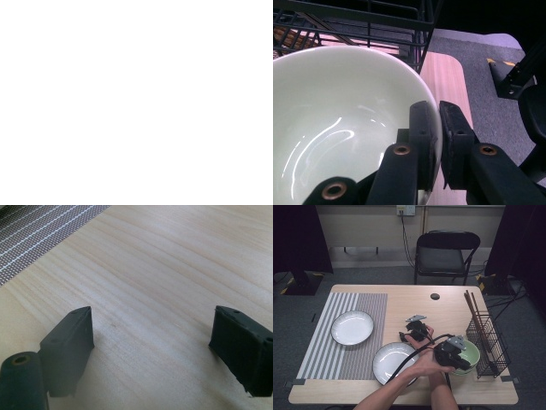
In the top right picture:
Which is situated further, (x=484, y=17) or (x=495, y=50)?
(x=495, y=50)

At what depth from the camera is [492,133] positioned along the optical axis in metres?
1.03

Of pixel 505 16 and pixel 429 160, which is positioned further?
pixel 505 16

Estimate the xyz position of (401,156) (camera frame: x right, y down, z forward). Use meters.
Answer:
(-0.002, 0.018, 0.068)

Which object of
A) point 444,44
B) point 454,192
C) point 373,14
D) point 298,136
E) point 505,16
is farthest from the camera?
point 444,44

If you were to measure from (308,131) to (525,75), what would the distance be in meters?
1.26

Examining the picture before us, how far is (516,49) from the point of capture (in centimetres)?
152.8

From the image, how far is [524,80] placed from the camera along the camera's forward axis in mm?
1186

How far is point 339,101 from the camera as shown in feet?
0.55

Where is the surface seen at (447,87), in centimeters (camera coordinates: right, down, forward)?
(5.3, -2.1, 27.9)

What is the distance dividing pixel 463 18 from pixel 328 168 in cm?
127.2

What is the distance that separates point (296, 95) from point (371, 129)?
6.2 centimetres

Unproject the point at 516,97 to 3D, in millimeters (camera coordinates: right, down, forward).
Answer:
(639, -30, 1186)

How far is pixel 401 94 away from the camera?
0.470 feet

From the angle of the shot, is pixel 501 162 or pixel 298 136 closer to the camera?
pixel 501 162

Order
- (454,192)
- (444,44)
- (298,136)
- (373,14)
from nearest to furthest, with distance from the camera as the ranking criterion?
(373,14) → (298,136) → (454,192) → (444,44)

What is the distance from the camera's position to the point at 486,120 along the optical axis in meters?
1.07

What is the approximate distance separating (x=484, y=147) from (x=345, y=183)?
0.156 ft

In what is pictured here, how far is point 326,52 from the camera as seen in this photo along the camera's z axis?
0.13 meters

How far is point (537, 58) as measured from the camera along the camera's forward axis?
1054mm

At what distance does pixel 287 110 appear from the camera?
0.14 m

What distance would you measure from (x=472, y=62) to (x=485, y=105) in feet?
1.15

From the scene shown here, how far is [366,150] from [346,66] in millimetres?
70
